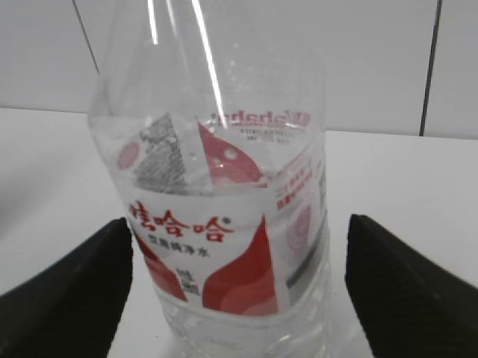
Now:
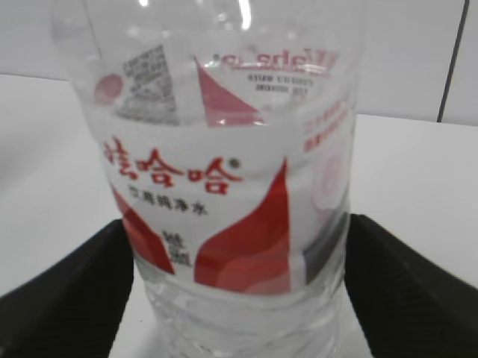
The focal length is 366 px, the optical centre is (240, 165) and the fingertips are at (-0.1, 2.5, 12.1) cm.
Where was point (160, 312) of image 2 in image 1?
[177, 330]
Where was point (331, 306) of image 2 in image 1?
[320, 318]
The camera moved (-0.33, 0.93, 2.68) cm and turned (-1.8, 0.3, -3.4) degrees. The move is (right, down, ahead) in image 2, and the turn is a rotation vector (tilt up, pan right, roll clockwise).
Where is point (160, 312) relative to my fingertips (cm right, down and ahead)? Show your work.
In image 1: (177, 330)
Lens distortion: small
Without the rotation = (177, 330) rotated by (1.8, -0.3, 3.4) degrees = (167, 313)
Disparity in x = 167 − 160 = 7 px, too small to triangulate
Depth by eye ≈ 11.7 cm
Right of the camera = (x − centre x) × depth / focal length = (160 − 240) × 11.7 / 366 = -2.6 cm
Down from the camera = (y − centre y) × depth / focal length = (312 − 165) × 11.7 / 366 = 4.7 cm
Offset = (right, down, depth) − fingertips = (-2.6, 4.7, 11.7) − (-0.1, 2.5, 12.1) = (-2.5, 2.2, -0.4) cm
Is that point where the fingertips would close? maybe
